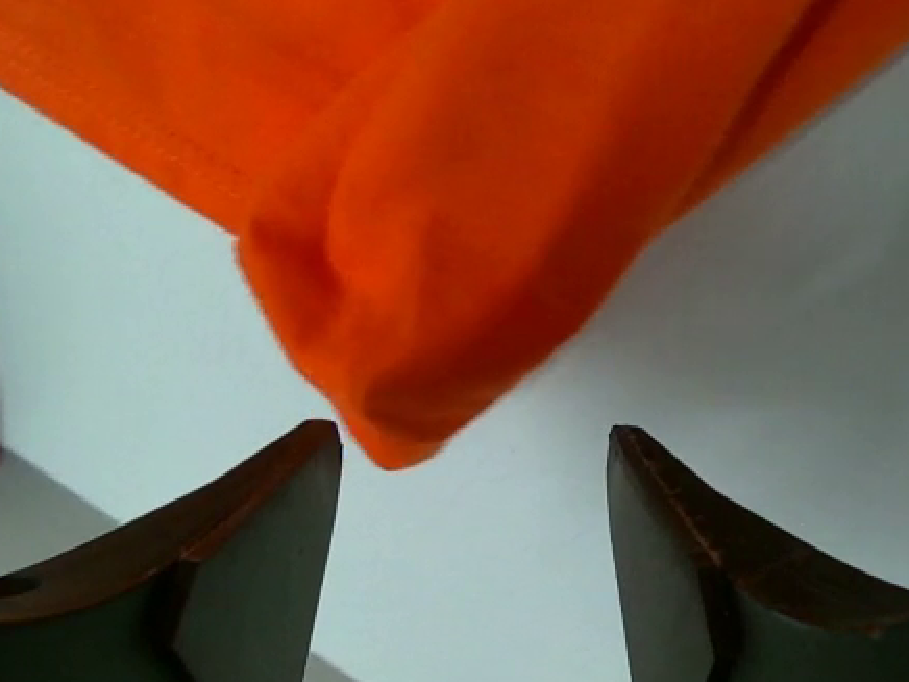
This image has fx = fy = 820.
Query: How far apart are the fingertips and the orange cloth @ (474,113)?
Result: 58 mm
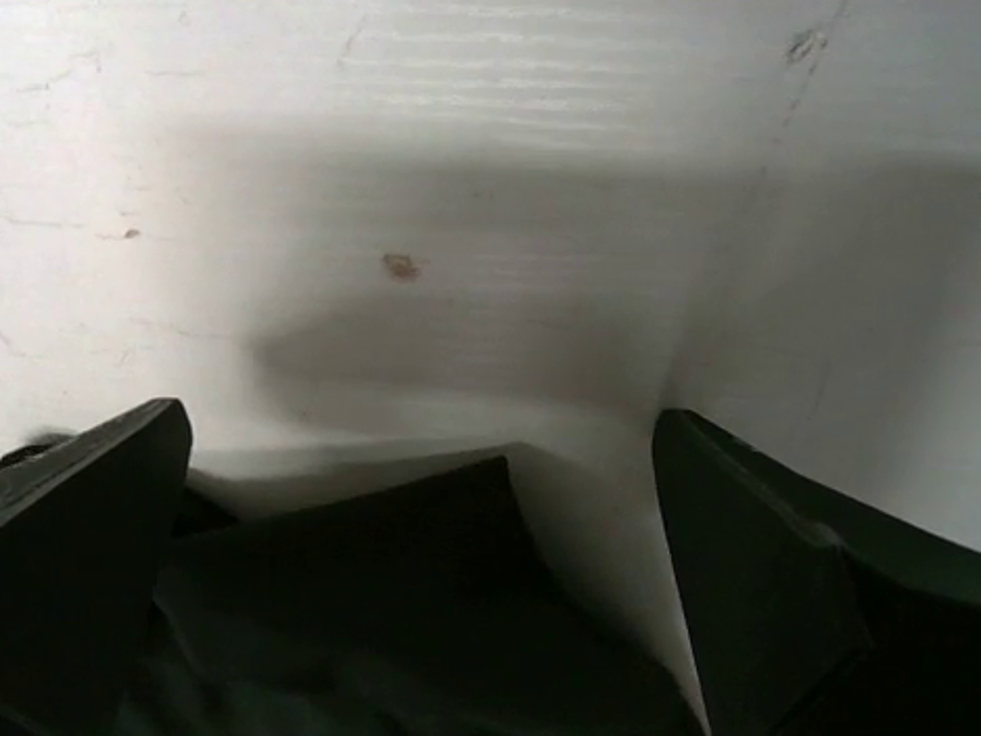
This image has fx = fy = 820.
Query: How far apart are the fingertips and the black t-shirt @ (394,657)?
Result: 58 mm
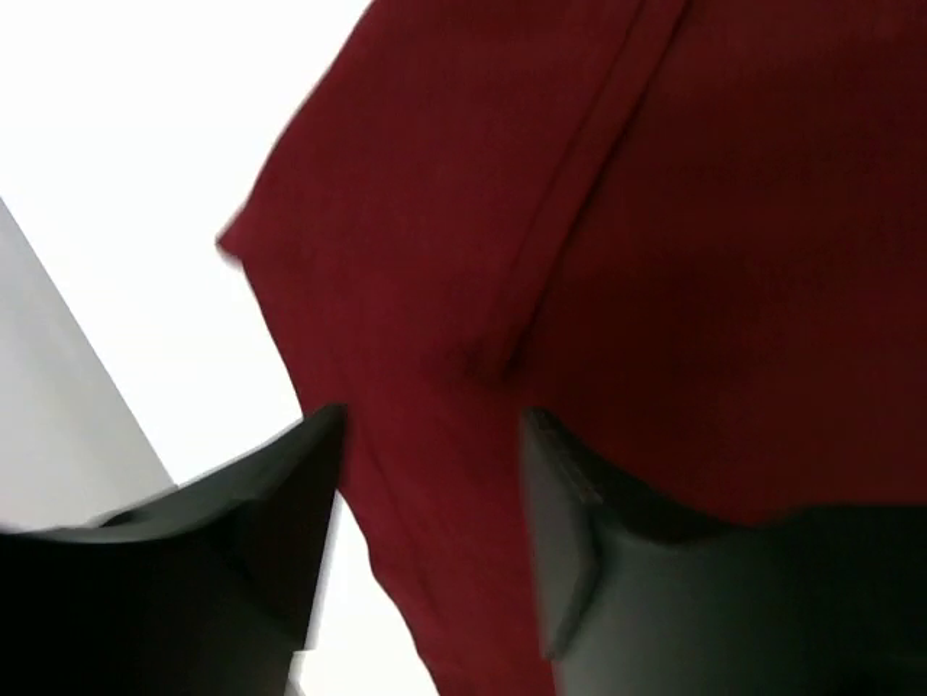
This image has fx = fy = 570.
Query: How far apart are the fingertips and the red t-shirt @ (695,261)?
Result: 76 mm
